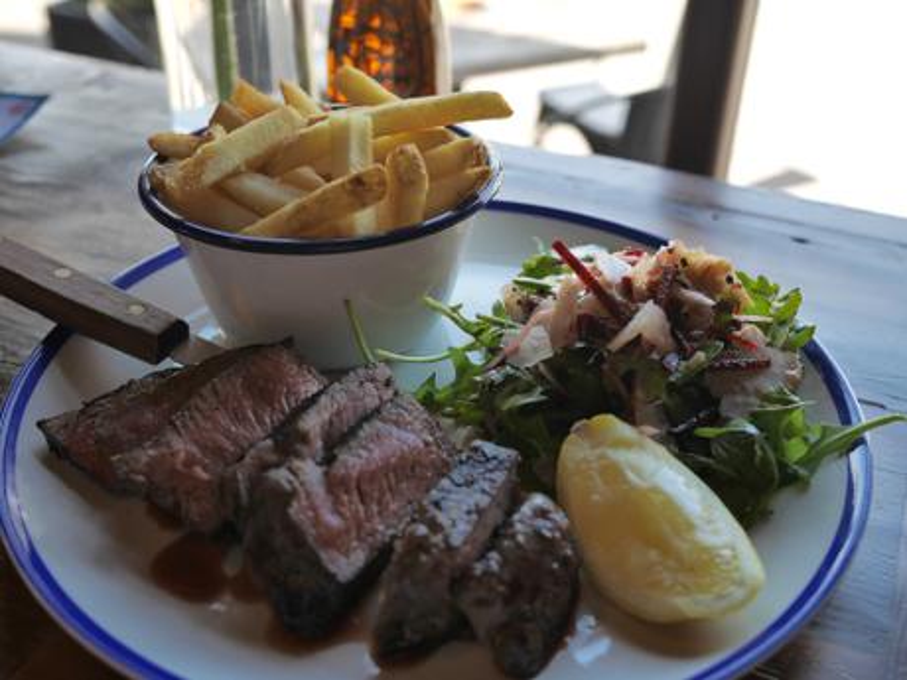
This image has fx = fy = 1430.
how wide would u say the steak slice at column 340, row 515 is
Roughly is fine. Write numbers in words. four centimetres
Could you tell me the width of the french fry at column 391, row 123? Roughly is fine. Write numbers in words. one centimetre
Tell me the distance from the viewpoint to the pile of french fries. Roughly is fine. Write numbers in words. forty-seven centimetres
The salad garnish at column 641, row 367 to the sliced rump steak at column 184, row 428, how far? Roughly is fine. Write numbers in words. fourteen centimetres
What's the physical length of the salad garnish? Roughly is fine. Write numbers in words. seventeen centimetres
